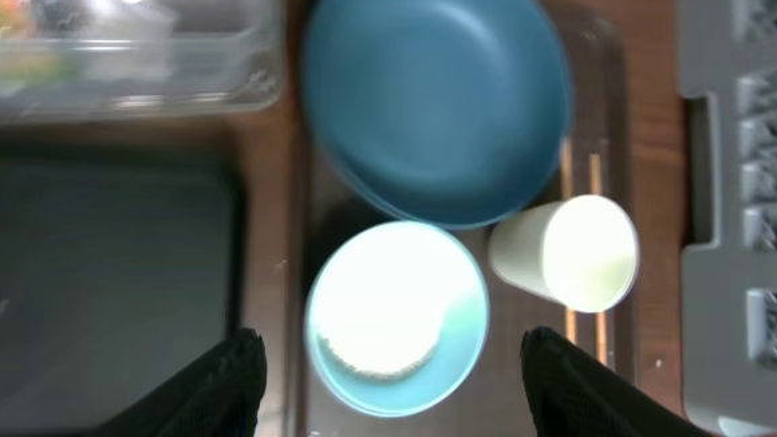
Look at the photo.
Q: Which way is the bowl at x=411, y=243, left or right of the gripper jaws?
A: I'm going with right.
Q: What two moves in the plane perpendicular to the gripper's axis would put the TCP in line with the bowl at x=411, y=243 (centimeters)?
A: Go 1.5 centimeters to the right and 8.6 centimeters down.
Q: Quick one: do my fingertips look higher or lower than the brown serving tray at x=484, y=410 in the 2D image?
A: The fingertips are higher in the 2D image.
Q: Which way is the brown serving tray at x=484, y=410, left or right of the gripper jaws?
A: I'm going with right.
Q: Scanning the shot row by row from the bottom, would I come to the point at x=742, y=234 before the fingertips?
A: No.
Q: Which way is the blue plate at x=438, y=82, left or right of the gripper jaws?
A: I'm going with right.
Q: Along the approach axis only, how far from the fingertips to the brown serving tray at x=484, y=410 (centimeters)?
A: 16.0 centimeters along the approach axis.
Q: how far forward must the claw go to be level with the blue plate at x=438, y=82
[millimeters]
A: Approx. 279 millimeters.
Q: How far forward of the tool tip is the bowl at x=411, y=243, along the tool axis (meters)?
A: I'd say 0.181 meters.
